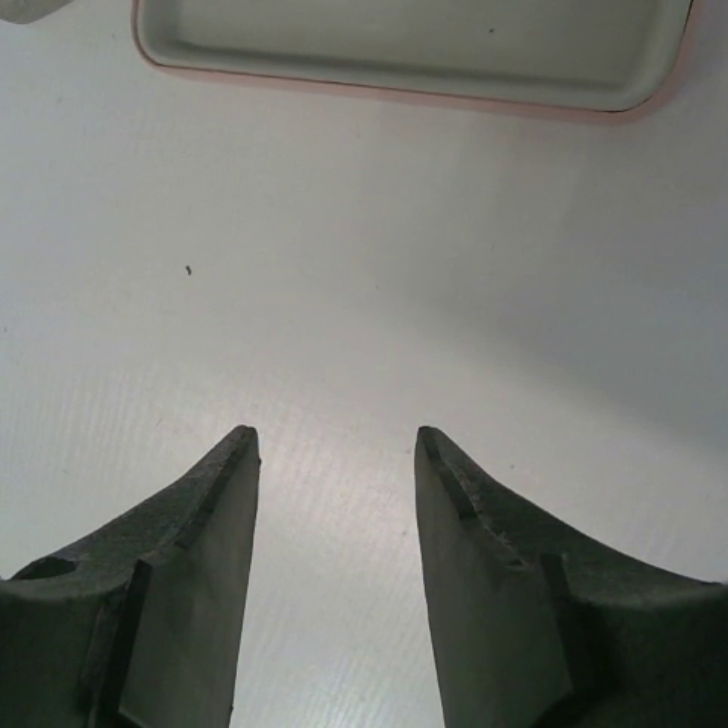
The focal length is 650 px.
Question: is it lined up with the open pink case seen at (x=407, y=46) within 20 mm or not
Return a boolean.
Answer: False

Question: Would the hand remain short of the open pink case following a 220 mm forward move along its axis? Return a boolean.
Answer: False

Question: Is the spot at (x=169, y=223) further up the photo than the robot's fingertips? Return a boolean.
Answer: True

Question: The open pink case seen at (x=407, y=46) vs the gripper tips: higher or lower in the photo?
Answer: Higher

